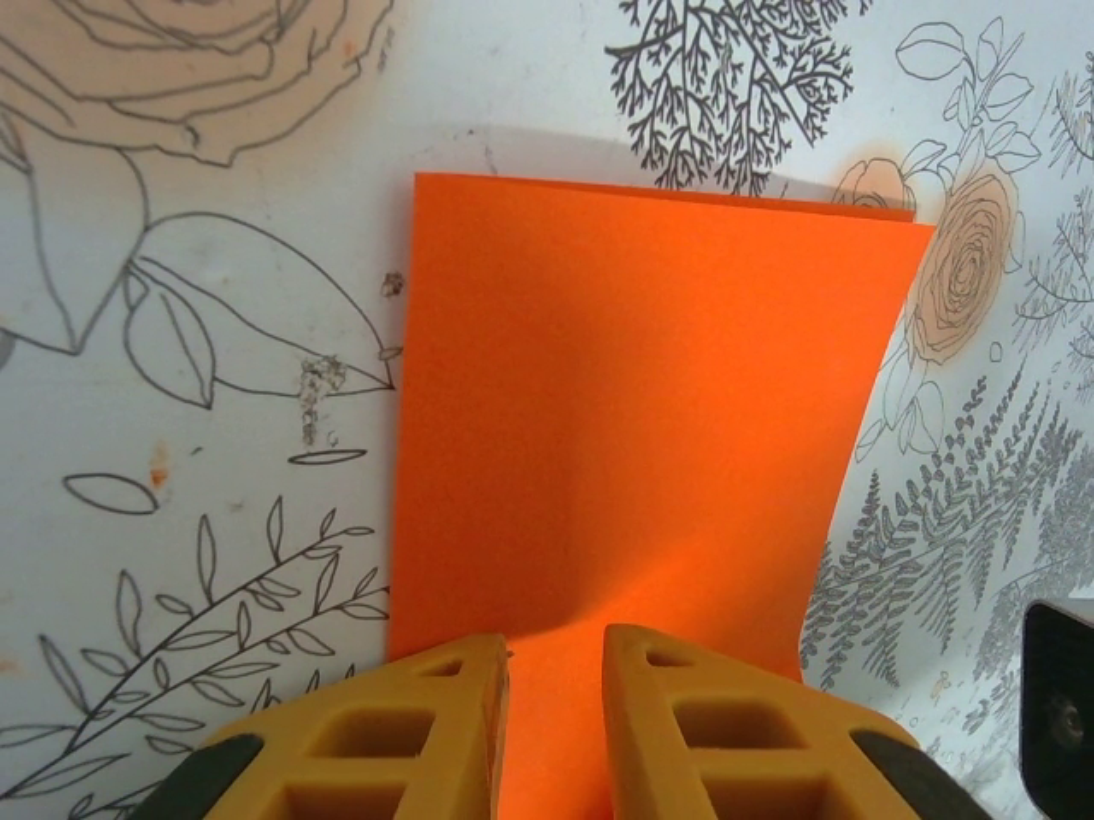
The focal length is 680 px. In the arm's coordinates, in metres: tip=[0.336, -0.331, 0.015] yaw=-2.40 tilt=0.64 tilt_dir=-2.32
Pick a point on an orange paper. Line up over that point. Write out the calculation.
Orange paper: pixel (643, 366)
Where the gripper would land: (538, 646)
Offset right in the picture ~ 0.017 m
Offset up in the picture ~ 0.040 m
Picture right, in the arm's axes = (cos(yaw), sin(yaw)) = (cos(-2.40), sin(-2.40)) = (-0.737, -0.675)
Picture up, in the arm's axes = (-sin(yaw), cos(yaw)) = (0.675, -0.737)
Move = offset right * picture right + offset up * picture up = 0.017 * (-0.737, -0.675) + 0.040 * (0.675, -0.737) = (0.014, -0.041) m
Target = tip + move = (0.336, -0.331) + (0.014, -0.041) = (0.350, -0.372) m
Length of the move = sqrt(0.014**2 + (-0.041)**2) = 0.043 m
Already lined up (within 0.02 m)? 0.043 >= 0.02, so no
